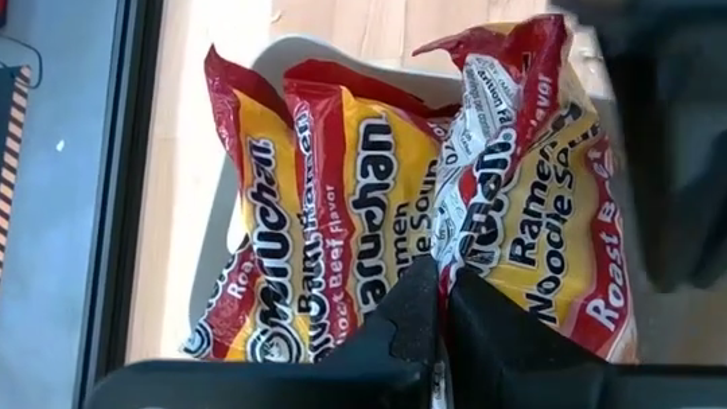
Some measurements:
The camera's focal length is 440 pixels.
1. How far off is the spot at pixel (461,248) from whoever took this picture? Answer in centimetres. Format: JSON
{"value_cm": 10.1}
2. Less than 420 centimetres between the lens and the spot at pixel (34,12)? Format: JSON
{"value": true}
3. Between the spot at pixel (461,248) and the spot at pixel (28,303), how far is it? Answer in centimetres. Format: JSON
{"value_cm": 196.3}
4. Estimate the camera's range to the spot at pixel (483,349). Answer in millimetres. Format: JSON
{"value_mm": 65}
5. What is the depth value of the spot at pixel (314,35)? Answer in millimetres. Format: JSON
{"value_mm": 266}
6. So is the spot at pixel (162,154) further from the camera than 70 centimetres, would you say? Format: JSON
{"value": false}
